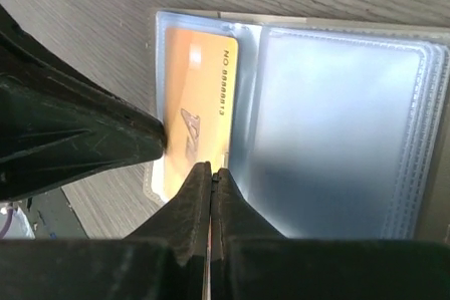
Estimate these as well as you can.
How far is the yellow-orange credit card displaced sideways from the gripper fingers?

left 0.2 in

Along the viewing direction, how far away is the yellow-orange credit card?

6.4 in

